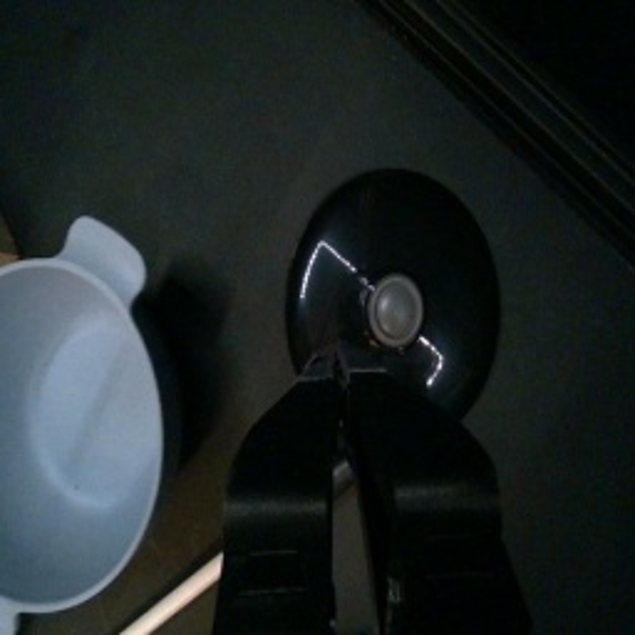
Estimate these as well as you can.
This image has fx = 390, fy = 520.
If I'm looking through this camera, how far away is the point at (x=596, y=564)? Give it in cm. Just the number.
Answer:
20.8
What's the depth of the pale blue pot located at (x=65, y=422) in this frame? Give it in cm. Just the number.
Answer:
21.8
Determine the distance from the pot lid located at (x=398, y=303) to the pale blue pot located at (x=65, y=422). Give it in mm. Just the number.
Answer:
191
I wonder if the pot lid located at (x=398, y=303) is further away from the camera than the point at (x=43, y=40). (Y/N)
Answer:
N
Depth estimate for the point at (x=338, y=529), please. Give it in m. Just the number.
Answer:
0.220
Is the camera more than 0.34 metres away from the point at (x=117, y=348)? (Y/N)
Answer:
N
